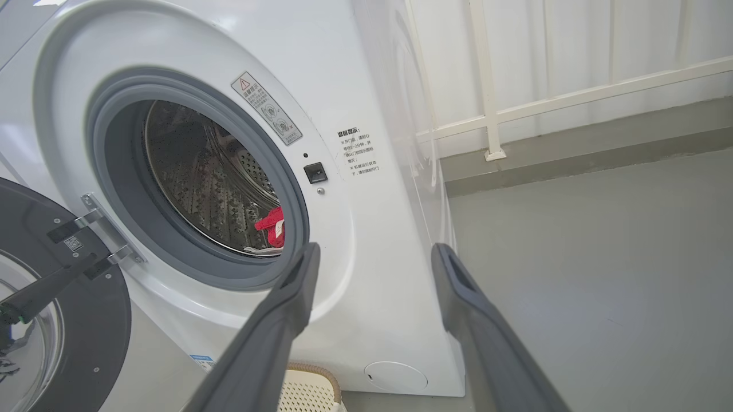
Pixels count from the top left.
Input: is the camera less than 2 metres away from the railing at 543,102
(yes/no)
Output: yes
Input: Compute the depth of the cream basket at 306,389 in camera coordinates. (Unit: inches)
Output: Somewhere near 19.0 inches.
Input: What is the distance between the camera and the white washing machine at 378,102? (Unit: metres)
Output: 0.233 metres, roughly.
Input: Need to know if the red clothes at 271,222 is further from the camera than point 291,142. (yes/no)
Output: yes
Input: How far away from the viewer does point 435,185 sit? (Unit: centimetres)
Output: It's about 48.7 centimetres away.
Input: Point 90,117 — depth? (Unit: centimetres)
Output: The camera is 32.5 centimetres from point 90,117.
